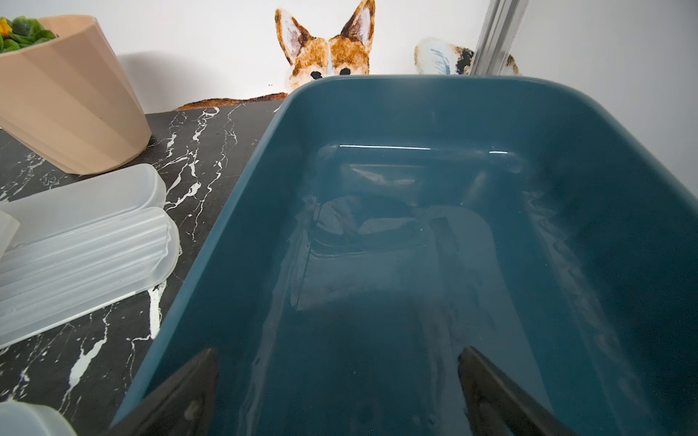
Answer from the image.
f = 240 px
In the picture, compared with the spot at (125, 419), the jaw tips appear higher.
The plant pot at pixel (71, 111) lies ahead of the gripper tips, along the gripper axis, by 19 cm.
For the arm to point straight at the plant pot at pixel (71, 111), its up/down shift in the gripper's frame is 7 cm up.
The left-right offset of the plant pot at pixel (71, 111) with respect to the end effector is 26 cm to the left.
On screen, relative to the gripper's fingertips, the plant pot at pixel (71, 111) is higher.
